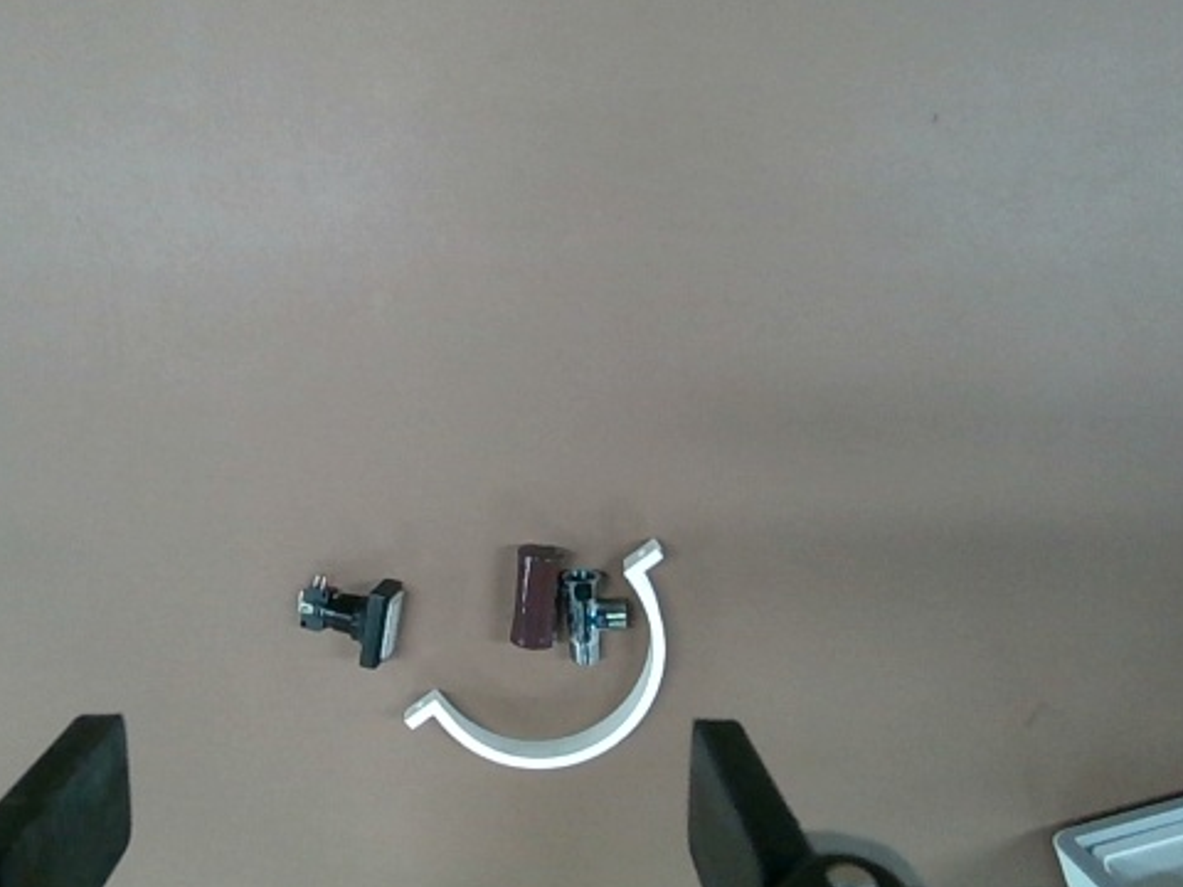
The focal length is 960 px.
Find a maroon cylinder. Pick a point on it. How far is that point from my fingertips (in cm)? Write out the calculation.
Where the fingertips would meet: at (408, 773), depth: about 16.4 cm
Maroon cylinder: at (540, 562), depth: about 59.3 cm
Ahead = object depth - fingertip depth = 59.3 - 16.4 = 42.9 cm
Right of the fingertips: about 5.5 cm
Down from the fingertips: about 3.1 cm
Distance = sqrt(ahead^2 + right^2 + down^2) = sqrt(42.9^2 + 5.5^2 + 3.1^2) = 43.4 cm
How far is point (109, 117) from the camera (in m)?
0.59
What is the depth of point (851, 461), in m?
0.59
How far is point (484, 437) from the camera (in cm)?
60.7
